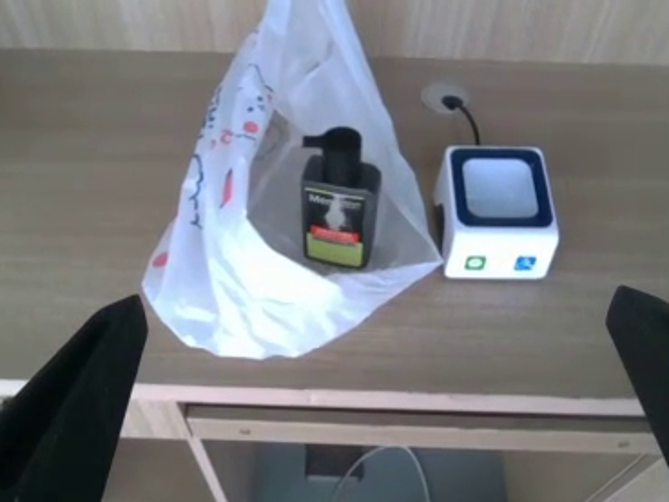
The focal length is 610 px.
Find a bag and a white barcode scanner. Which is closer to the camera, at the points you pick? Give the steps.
Bag: at (252, 301), depth ≈ 43.7 cm
White barcode scanner: at (494, 193), depth ≈ 52.7 cm
Depths: 43.7 < 52.7
Closer: bag
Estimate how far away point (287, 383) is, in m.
0.485
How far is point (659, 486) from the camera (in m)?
0.697
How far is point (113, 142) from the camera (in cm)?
65.3
